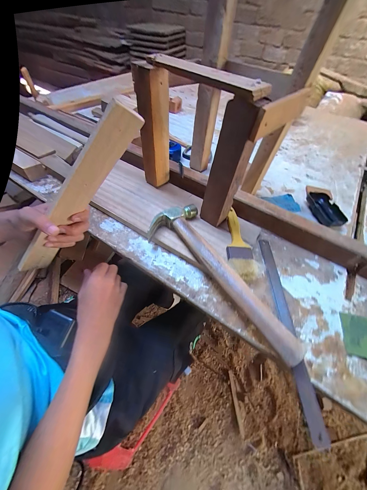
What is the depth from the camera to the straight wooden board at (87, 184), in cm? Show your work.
Opposite edges: (128, 107), (30, 270)
True size across the view ≈ 26.6 cm
Size in the image = √((128 - 30)² + (270 - 107)²) = 190 px
Focal length ≈ 200 px
Distance = focal length · true size / size in the image = 200 · 26.6 / 190 = 28.0 cm
